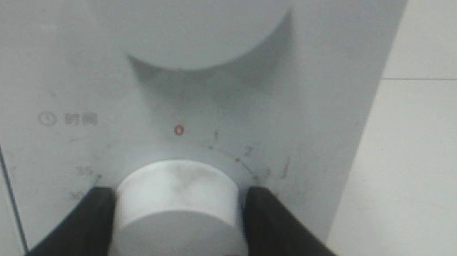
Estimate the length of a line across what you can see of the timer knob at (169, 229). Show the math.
Physical span ≈ 3.2 cm
Edges: (113, 229), (242, 229)
Apparent span = 242 − 113 = 129 px
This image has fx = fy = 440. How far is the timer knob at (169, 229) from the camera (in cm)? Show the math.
Depth = focal length × physical span ÷ apparent span = 440 × 3.2 ÷ 129 = 10.9 cm
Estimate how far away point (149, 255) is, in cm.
11.0
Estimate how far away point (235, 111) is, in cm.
10.5
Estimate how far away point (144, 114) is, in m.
0.105
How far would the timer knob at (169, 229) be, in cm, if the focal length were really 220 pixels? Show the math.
Depth = focal length × physical span ÷ apparent span = 220 × 3.2 ÷ 129 = 5.5 cm
